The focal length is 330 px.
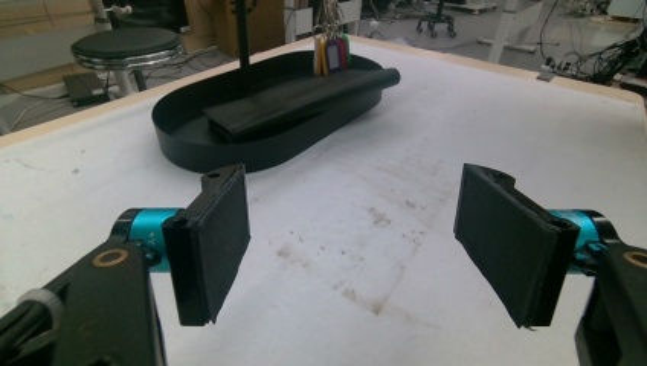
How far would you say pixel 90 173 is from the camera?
282mm

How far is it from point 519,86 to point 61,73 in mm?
2338

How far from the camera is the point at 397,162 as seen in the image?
306mm

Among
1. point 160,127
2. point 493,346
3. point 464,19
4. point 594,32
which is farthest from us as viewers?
point 464,19

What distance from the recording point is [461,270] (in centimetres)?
21.0

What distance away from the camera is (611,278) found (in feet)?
0.207

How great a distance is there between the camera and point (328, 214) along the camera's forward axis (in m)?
0.249

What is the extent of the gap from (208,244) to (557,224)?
0.078 m

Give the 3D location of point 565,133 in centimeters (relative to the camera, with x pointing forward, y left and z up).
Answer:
(36.1, -26.6, 5.5)

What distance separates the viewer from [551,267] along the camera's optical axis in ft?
0.232

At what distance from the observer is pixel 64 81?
6.159 ft

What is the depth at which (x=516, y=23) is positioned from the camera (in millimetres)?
2390

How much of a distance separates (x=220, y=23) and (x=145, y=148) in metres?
2.507

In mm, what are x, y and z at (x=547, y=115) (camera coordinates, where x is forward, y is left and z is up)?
(395, -268, 82)

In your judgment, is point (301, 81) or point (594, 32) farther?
point (594, 32)

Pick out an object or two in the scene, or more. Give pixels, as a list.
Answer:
- tray (231,157)

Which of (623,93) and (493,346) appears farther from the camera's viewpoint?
(623,93)

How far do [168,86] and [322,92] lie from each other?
278mm
